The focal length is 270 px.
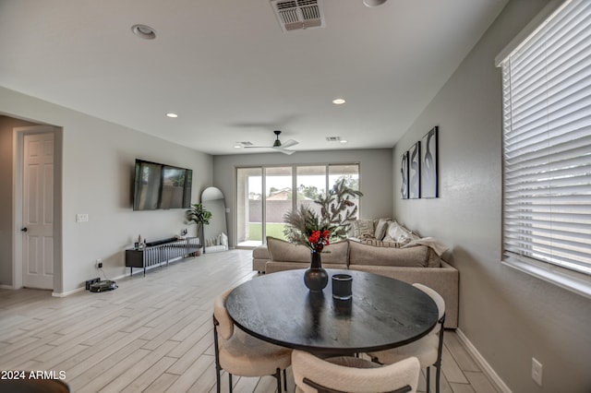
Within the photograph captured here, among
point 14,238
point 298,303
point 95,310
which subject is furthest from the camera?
point 14,238

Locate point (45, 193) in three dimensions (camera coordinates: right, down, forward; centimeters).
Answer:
(-385, -5, 418)

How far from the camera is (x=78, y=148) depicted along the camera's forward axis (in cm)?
412

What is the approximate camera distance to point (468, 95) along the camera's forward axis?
2457 mm

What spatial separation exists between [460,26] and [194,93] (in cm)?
281

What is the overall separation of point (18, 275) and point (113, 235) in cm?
140

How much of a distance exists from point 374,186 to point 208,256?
4.57 metres

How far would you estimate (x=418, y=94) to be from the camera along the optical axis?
11.2ft

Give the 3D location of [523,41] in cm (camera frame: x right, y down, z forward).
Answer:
(137, -93, 162)

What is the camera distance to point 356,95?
3.42 meters

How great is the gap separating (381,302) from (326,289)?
0.41 metres

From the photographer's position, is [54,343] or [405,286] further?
[54,343]

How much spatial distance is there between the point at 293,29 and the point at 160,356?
2.95 meters

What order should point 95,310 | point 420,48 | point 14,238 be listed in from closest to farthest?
point 420,48 → point 95,310 → point 14,238

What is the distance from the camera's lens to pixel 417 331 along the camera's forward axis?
4.09ft

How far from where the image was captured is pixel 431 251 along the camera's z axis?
286 cm

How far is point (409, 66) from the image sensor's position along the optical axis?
2.69 metres

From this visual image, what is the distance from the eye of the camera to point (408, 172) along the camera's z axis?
16.0ft

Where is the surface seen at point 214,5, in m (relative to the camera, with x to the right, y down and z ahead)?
(-0.55, -1.30, 1.84)

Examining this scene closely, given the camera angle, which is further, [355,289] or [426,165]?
[426,165]

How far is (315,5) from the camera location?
1795mm

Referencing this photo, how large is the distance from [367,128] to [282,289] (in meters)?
3.97

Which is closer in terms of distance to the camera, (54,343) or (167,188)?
(54,343)
